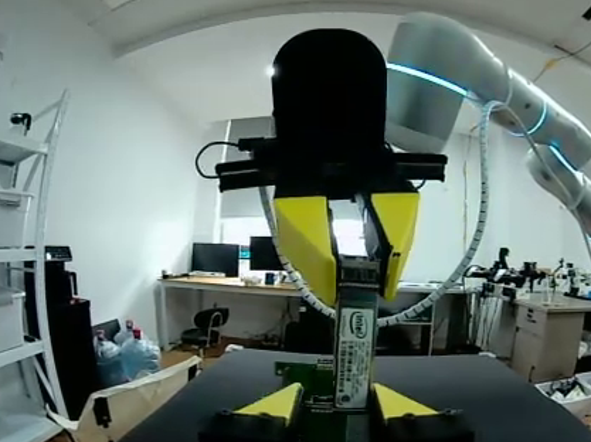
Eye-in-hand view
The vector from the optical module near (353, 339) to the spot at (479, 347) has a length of 2.65 metres.
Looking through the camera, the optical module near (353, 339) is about 0.11 metres away.
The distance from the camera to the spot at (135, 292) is 2.31 metres.
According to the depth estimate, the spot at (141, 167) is 2.44 metres from the camera.
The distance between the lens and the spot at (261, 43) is 2.02 metres.
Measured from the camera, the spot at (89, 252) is 1.82 metres away.
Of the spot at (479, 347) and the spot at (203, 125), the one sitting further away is the spot at (203, 125).
